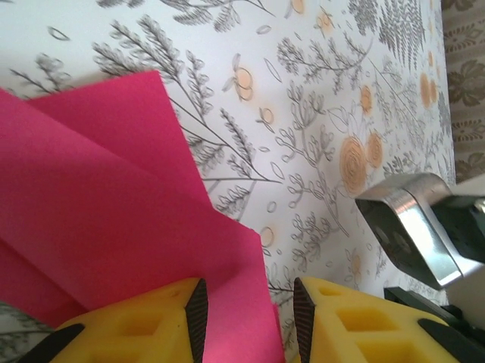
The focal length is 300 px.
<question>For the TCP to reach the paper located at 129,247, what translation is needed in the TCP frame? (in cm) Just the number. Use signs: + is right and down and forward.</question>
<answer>[-3.3, -2.1, -0.5]</answer>
